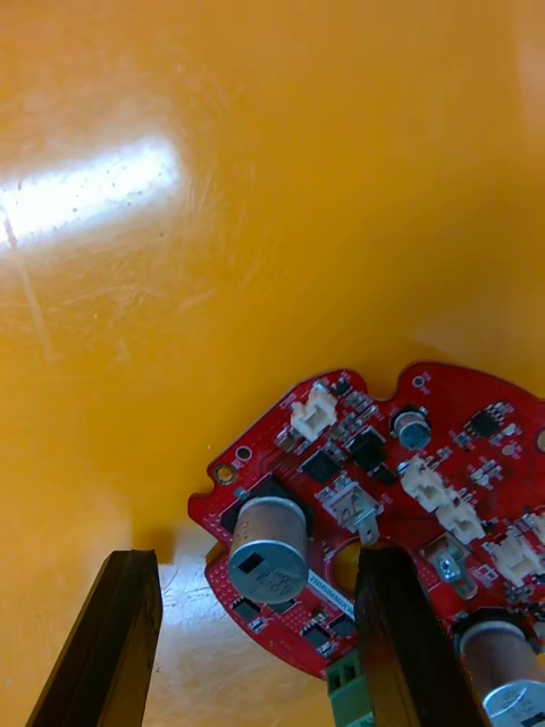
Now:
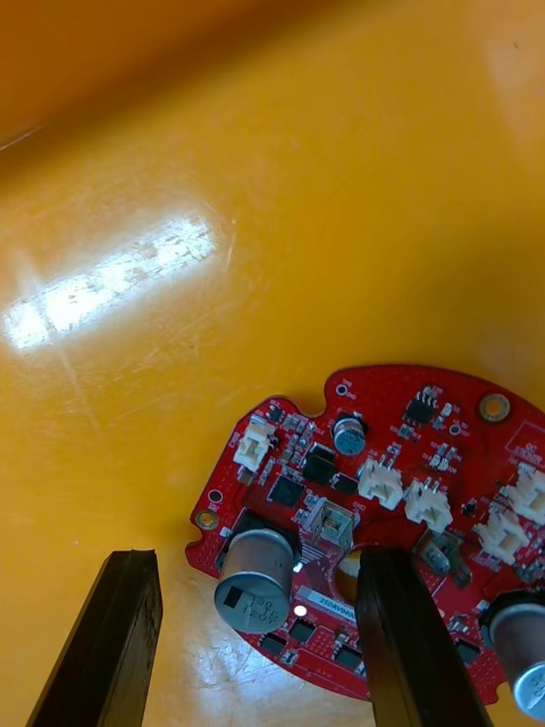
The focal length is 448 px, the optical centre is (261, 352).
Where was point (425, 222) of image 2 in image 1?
[440, 140]
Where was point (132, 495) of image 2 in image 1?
[67, 395]
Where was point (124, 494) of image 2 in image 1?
[58, 392]
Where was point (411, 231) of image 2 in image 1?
[424, 147]
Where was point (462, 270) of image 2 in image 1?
[467, 202]
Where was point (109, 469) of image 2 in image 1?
[44, 362]
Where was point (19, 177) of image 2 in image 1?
out of view
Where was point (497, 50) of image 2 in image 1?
out of view
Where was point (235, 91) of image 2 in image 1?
out of view
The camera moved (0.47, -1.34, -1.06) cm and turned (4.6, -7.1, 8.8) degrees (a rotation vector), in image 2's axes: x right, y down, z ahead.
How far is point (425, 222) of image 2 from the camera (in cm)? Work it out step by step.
In image 1: (440, 140)
Lens distortion: small
Without the rotation = (440, 140) rotated by (-4.6, 7.1, -8.8) degrees = (466, 143)
Parallax in y = 143 - 222 = -79 px
Pixels from centre = 143 - 352 = -209 px
Depth = (focal length × move down - pixels from centre × move ahead) / parallax = (448 × (-1.34) - (-209) × (-1.06)) / (-79) = (-600.32 - 221.54) / (-79) = -821.86 / (-79) = 10.4 cm
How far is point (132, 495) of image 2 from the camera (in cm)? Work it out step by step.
In image 1: (67, 395)
Lens distortion: small
Without the rotation = (67, 395) rotated by (-4.6, 7.1, -8.8) degrees = (139, 453)
Parallax in y = 453 - 495 = -42 px
Pixels from centre = 453 - 352 = 101 px
Depth = (focal length × move down - pixels from centre × move ahead) / parallax = (448 × (-1.34) - 101 × (-1.06)) / (-42) = (-600.32 - (-107.06)) / (-42) = -493.26 / (-42) = 11.7 cm
